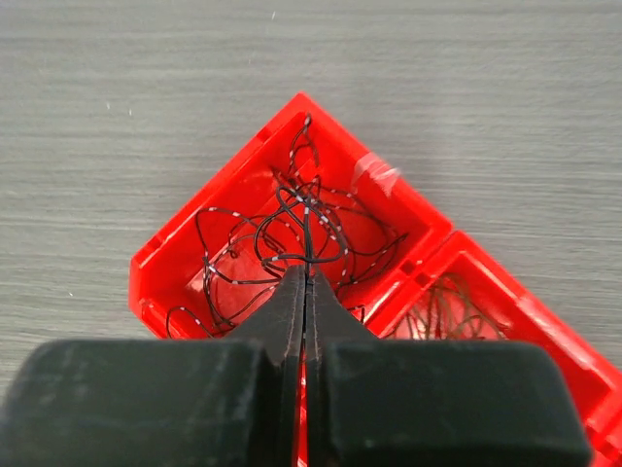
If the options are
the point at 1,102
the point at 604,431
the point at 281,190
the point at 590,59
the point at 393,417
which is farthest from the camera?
the point at 1,102

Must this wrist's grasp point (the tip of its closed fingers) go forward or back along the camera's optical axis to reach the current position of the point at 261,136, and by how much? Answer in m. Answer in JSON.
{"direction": "forward", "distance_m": 0.073}

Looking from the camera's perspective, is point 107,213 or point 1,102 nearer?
point 107,213

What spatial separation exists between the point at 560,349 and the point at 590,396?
0.032 m

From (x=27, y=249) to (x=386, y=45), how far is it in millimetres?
335

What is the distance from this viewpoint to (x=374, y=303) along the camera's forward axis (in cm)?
20.5

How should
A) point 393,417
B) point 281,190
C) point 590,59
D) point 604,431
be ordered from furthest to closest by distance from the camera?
point 590,59 → point 281,190 → point 604,431 → point 393,417

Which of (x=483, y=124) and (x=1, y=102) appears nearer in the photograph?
(x=483, y=124)

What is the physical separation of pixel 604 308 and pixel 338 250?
194 mm

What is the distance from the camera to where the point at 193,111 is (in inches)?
12.31

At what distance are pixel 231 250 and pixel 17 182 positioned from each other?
197 mm

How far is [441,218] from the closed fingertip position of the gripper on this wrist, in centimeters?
9.8

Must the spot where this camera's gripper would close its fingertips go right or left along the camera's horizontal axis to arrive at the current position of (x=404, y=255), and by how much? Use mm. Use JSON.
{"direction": "right", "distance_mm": 55}

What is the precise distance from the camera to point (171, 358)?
0.111 feet

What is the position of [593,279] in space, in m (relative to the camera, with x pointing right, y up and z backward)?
(0.204, -0.034, -0.273)

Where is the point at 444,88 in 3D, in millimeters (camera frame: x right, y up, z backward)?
(105, 116, -302)

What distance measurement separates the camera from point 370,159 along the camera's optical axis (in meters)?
0.214

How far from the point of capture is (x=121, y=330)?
28.9 centimetres

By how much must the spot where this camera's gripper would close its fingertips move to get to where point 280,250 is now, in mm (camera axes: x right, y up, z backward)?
(-21, 5, -134)

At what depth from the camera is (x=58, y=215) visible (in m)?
0.307

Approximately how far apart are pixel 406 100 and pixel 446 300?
0.158m

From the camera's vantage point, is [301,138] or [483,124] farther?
[483,124]

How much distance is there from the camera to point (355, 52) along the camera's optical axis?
0.311 metres

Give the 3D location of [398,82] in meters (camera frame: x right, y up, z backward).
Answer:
(0.069, 0.121, -0.305)

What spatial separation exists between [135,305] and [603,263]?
0.328m

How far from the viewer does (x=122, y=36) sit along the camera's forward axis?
328mm

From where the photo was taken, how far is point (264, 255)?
28.4 cm
